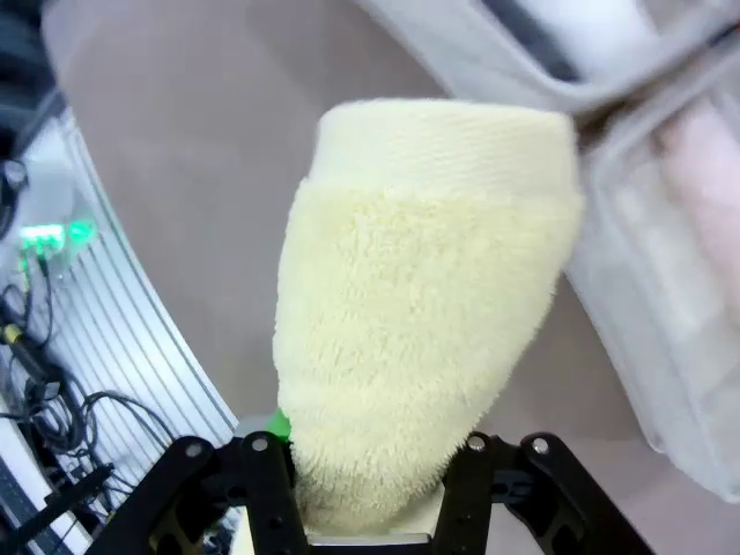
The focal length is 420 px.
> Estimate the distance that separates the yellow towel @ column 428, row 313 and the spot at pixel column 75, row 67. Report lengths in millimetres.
about 525 mm
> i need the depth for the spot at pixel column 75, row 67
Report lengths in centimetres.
about 36.1 cm
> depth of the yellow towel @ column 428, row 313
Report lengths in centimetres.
about 8.6 cm
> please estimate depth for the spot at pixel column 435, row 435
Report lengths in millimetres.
about 94 mm
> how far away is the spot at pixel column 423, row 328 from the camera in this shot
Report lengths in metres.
about 0.087 m
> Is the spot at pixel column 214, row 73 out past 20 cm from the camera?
yes
